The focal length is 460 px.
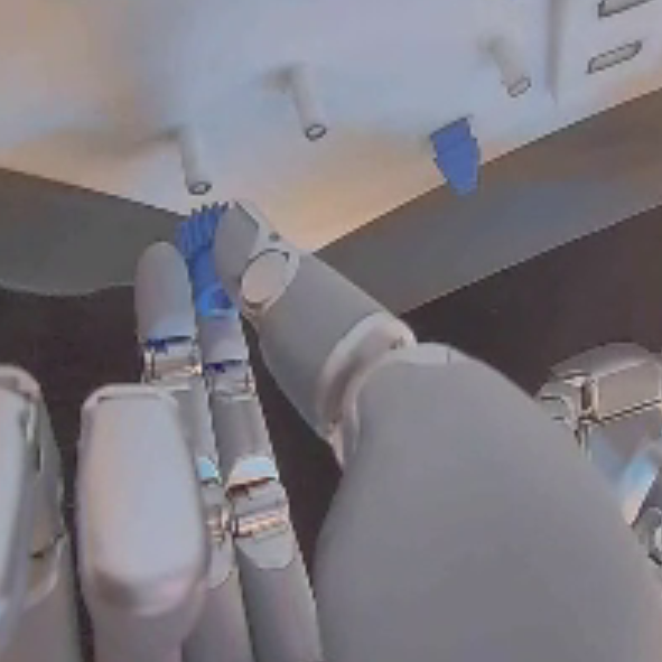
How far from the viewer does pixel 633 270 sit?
1.926 feet

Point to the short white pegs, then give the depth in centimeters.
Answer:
(307, 109), 13.9 centimeters

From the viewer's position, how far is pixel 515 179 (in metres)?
0.307

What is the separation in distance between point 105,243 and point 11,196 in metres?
0.061

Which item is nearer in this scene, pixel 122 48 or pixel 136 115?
pixel 122 48

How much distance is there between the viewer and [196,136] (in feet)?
0.480

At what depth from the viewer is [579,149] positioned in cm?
27.7

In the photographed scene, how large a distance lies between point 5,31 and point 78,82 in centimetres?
2.6

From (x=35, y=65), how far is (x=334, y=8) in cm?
8.1

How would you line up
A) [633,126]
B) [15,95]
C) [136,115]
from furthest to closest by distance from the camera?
[633,126], [136,115], [15,95]

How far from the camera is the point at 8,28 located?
0.081 meters

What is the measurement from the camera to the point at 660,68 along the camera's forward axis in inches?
7.35

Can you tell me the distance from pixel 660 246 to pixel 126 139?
0.702 meters

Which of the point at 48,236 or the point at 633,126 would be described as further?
the point at 633,126

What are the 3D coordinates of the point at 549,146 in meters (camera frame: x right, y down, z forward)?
(0.138, -0.098, 0.264)

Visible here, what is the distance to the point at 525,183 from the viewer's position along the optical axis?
31.8cm

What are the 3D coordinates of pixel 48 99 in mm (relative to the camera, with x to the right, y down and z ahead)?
(-77, -53, 106)

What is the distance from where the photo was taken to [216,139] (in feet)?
0.521
